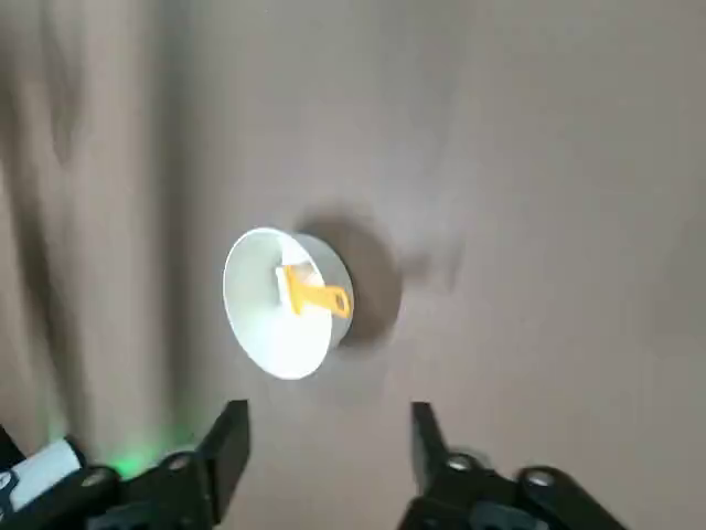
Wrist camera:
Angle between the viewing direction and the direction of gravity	38 degrees
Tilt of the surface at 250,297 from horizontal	63 degrees
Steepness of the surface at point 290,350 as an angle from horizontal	50 degrees
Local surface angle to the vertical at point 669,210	90 degrees
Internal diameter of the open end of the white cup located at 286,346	0.110 metres
